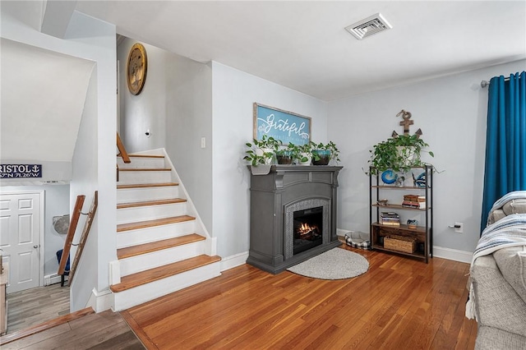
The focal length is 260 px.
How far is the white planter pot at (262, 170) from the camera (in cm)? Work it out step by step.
Edges: (250, 169), (271, 168)
Actual size ≈ 25.0 cm
Apparent size = √((271 − 250)² + (169 − 168)²) = 21 px
Distance from the camera = focal length × actual size / apparent size = 260 × 25.0 / 21 = 309.5 cm
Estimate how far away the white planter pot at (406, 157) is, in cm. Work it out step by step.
Edges: (405, 146), (405, 165)
Actual size ≈ 24.5 cm
Apparent size = 165 − 146 = 19 px
Distance from the camera = focal length × actual size / apparent size = 260 × 24.5 / 19 = 335.3 cm
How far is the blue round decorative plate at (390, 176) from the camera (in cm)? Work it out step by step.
Edges: (380, 176), (397, 176)
Actual size ≈ 23.1 cm
Apparent size = 397 − 380 = 17 px
Distance from the camera = focal length × actual size / apparent size = 260 × 23.1 / 17 = 353.3 cm
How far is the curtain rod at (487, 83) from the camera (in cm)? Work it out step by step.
Edges: (480, 85), (509, 77)
Actual size ≈ 36.0 cm
Apparent size = √((509 − 480)² + (85 − 77)²) = 30 px
Distance from the camera = focal length × actual size / apparent size = 260 × 36.0 / 30 = 312.0 cm
